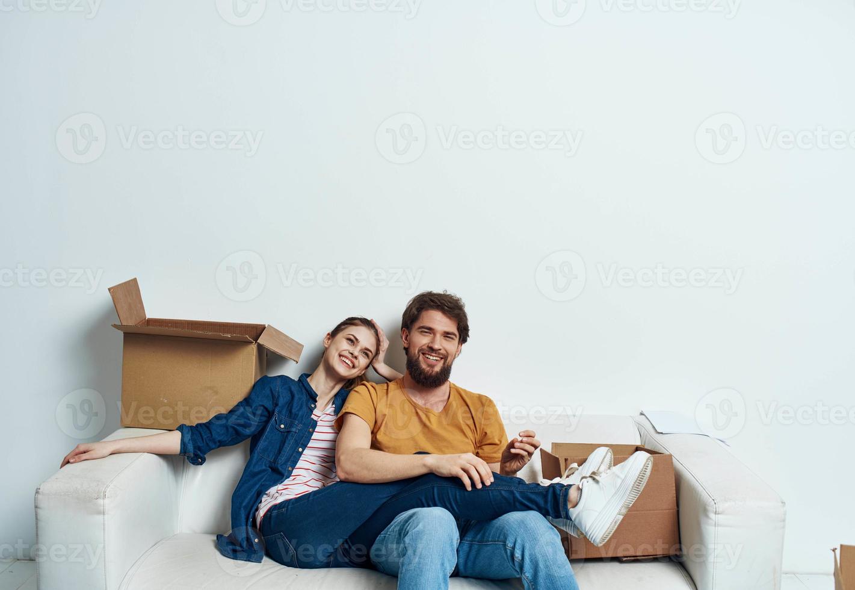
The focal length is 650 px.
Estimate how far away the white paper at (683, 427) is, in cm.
214.8
